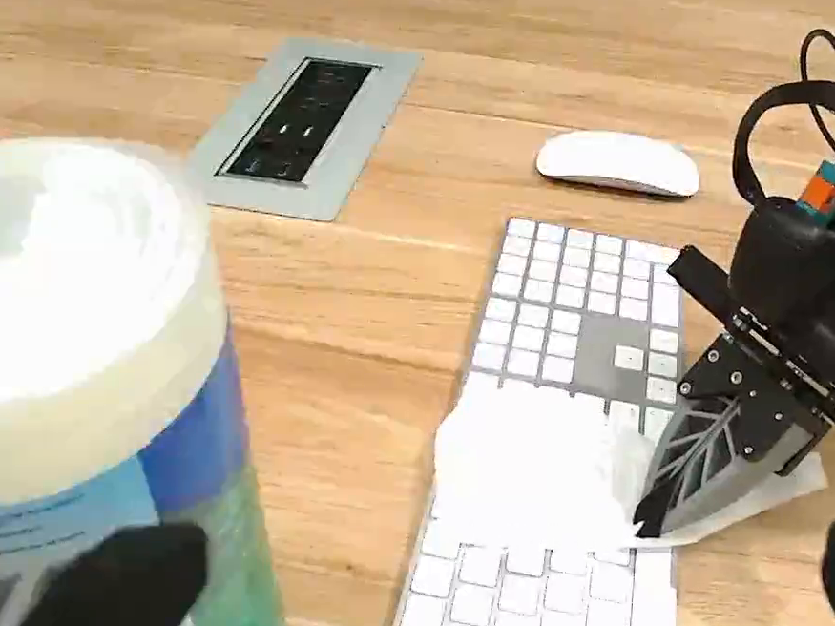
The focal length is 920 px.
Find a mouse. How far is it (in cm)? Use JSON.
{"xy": [618, 158], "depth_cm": 64.2}
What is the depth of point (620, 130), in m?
0.70
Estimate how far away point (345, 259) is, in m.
0.56
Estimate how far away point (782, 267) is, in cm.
33.4
